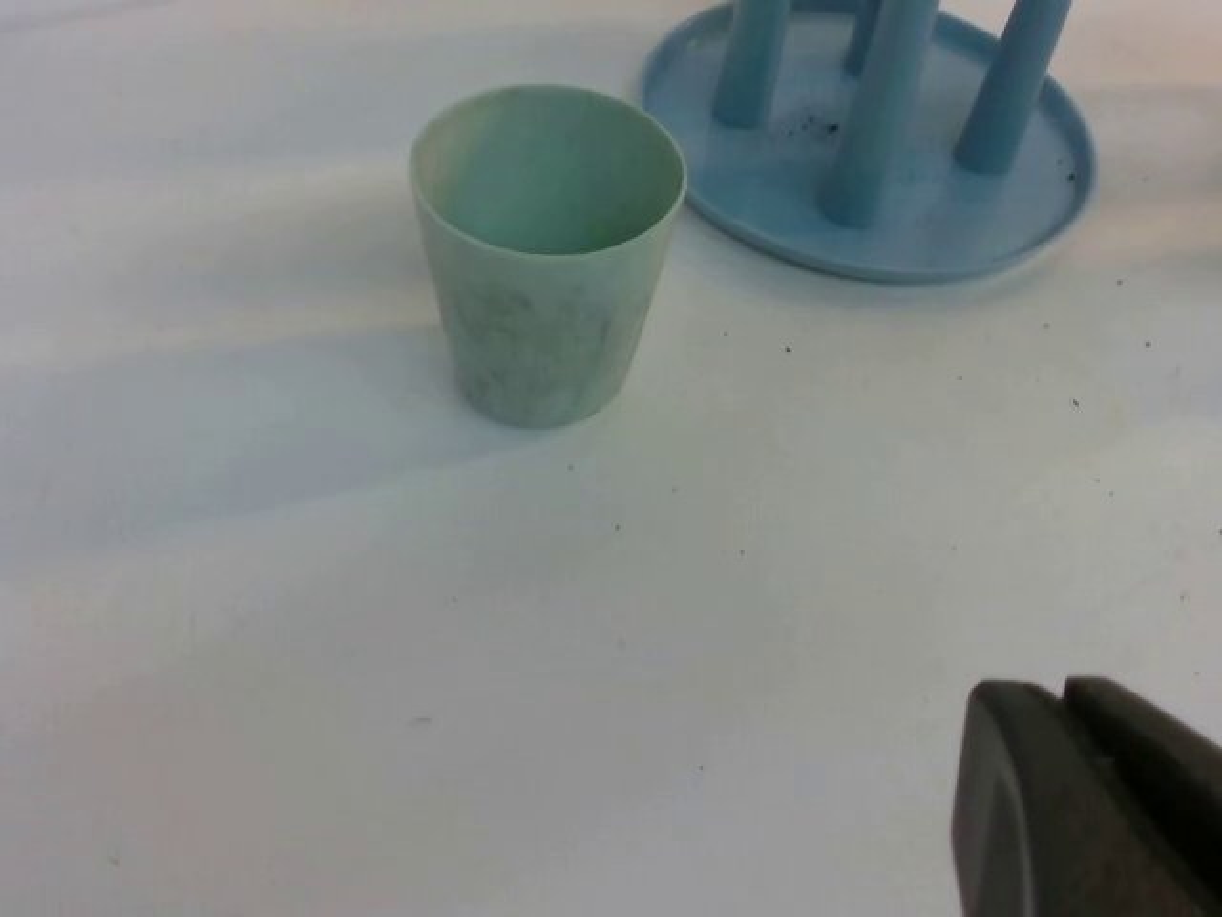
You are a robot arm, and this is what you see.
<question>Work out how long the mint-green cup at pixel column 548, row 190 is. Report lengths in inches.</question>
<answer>I'd put the mint-green cup at pixel column 548, row 190 at 4.1 in.</answer>
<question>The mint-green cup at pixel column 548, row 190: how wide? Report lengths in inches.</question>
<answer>Best guess: 2.8 in.</answer>
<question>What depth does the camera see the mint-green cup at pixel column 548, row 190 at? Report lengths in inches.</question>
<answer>Maybe 14.9 in.</answer>
